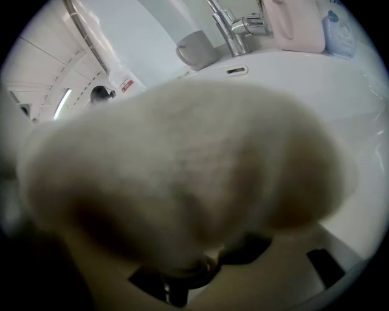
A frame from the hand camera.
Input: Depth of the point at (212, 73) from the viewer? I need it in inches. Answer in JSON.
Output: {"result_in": 7.1}
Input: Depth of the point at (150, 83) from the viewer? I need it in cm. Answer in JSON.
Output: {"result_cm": 66.0}
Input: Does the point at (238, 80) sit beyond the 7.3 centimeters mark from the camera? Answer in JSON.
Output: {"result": true}
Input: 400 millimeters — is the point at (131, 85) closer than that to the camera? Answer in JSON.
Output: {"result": false}
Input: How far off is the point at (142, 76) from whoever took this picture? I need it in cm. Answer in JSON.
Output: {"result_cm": 68.7}
